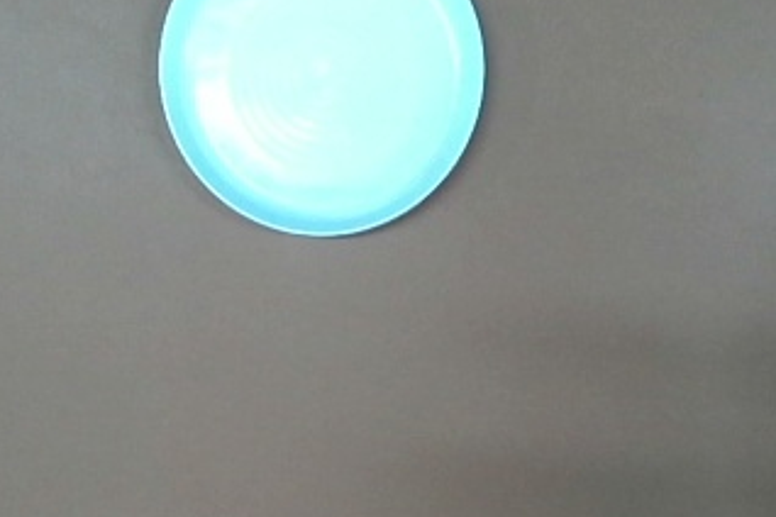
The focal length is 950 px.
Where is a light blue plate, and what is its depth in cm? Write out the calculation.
Pixel: (318, 47)
Endpoints: (159, 68), (481, 68)
Span in pixels = 481 - 159 = 322 px
Actual span ≈ 18.4 cm
Distance from the camera = focal length × actual span / span in pixels = 950 × 18.4 / 322 = 54.3 cm
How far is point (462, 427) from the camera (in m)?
0.586
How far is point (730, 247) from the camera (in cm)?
56.5
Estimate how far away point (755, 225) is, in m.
0.563
